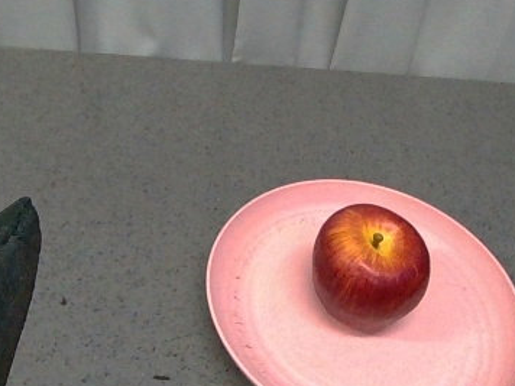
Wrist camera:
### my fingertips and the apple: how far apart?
It's 29.7 centimeters.

